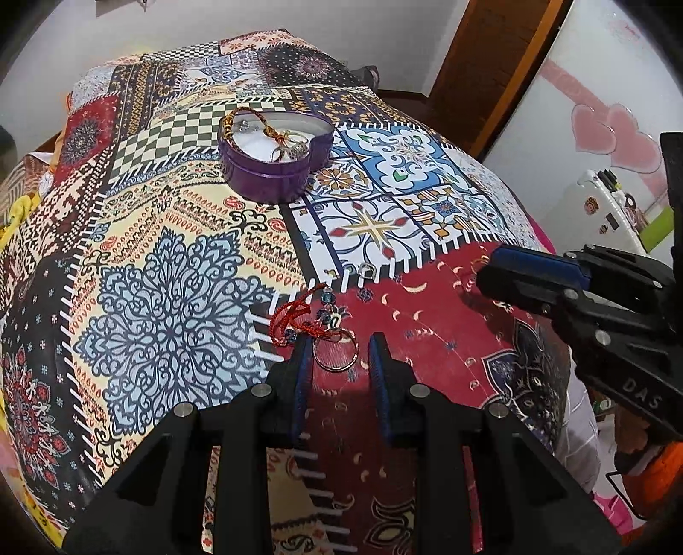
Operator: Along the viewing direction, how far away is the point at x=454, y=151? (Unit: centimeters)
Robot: 30.7 centimeters or so.
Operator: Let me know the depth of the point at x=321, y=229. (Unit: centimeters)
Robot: It's roughly 16.6 centimeters from the lens.
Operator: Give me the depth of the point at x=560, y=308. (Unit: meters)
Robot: Close to 0.077 meters.
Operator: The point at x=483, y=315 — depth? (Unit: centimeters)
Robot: Looks like 12.7 centimeters.
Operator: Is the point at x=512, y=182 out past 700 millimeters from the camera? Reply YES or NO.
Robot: YES.
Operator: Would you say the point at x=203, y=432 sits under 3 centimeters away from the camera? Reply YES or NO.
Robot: NO.
